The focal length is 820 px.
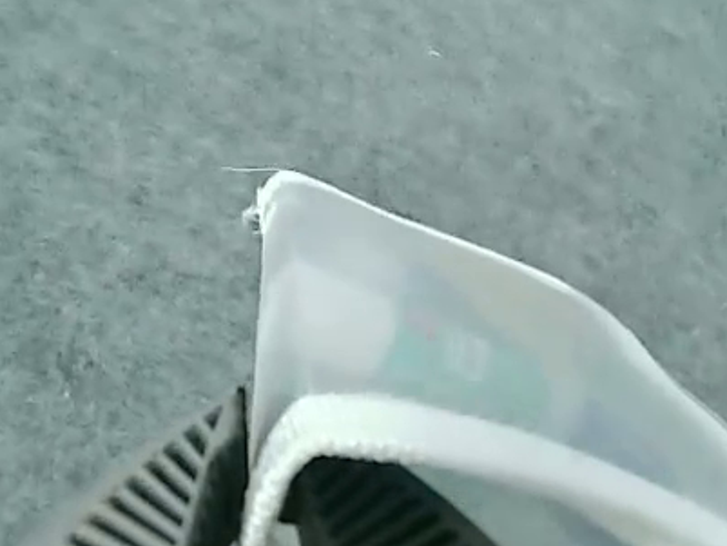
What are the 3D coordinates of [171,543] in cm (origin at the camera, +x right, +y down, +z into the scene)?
(-2.3, 3.3, 9.7)

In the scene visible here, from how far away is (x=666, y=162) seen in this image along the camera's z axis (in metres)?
0.411

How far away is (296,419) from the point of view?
0.119 meters

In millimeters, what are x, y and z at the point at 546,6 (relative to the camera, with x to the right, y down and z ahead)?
(96, -139, 445)

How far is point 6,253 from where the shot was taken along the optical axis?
1.025 ft

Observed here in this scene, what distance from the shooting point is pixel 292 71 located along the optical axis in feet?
1.264

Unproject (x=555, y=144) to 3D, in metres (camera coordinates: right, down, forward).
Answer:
(0.092, -0.061, 0.402)

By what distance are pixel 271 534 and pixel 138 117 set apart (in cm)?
27.2

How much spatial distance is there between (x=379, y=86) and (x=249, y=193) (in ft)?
0.295

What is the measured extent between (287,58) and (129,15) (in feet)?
0.243

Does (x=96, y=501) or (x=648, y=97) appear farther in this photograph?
(x=648, y=97)

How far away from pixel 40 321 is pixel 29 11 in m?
0.152

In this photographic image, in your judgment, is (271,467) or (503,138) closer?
(271,467)

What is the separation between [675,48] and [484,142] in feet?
0.442

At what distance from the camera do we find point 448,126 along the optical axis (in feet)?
1.287

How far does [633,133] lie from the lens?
416 mm

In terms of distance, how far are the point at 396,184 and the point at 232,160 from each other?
0.073m

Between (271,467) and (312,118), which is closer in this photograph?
(271,467)

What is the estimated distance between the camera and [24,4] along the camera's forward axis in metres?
0.370

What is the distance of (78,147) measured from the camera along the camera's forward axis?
0.341m

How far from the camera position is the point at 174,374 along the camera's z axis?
30.5cm
